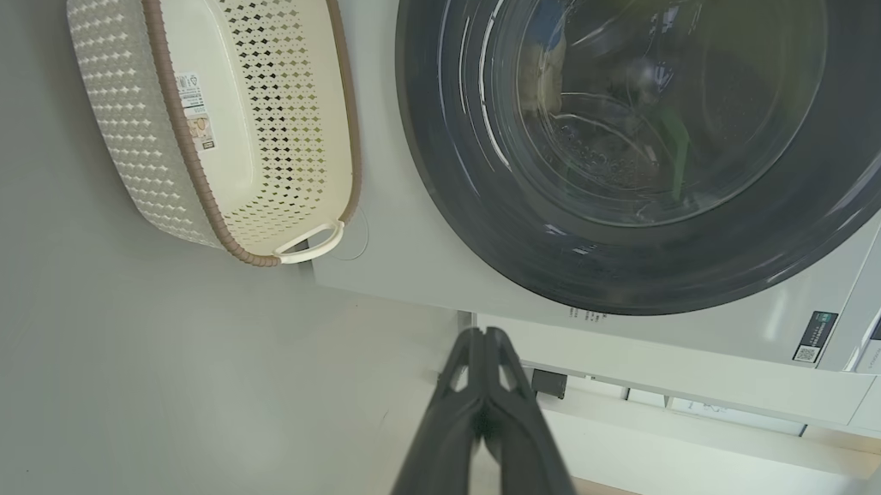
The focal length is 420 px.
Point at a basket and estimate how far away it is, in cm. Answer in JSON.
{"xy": [216, 118], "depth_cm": 48.2}
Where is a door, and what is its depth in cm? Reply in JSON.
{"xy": [688, 263], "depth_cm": 44.4}
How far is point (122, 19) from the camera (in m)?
0.288
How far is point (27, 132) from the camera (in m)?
0.316
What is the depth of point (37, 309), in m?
0.335
